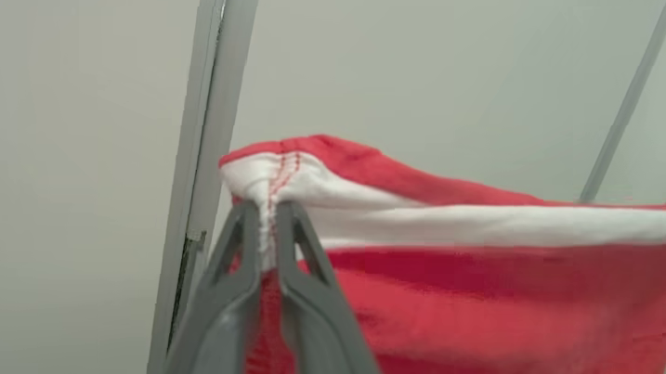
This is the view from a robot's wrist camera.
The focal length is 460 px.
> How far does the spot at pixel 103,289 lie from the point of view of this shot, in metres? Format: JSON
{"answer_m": 0.580}
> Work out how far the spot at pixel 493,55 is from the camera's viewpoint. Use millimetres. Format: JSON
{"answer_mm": 766}
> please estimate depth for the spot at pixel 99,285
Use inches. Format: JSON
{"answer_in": 22.6}
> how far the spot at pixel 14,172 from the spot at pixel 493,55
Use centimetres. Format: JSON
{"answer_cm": 70.5}
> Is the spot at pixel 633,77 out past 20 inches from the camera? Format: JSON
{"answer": true}
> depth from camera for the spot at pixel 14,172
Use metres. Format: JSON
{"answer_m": 0.455}
